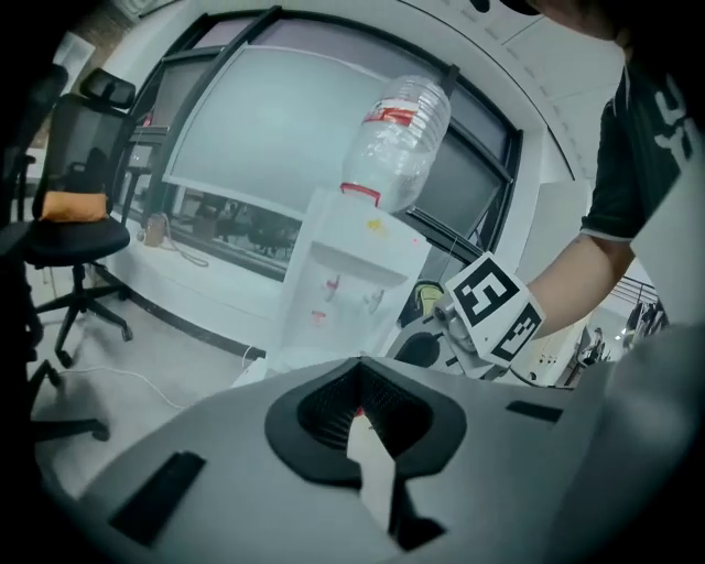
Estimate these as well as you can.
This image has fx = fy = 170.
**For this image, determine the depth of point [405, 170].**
approx. 40.3 centimeters

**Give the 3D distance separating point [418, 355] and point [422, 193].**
approx. 124.4 centimeters

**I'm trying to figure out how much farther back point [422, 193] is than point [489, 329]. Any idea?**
approx. 99.0 centimeters

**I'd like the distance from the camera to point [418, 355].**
approx. 18.1 centimeters

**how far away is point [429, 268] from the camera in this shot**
approx. 125.3 centimeters

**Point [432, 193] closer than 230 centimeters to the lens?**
yes

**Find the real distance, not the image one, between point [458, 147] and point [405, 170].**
approx. 114.0 centimeters

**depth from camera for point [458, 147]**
approx. 96.9 centimeters

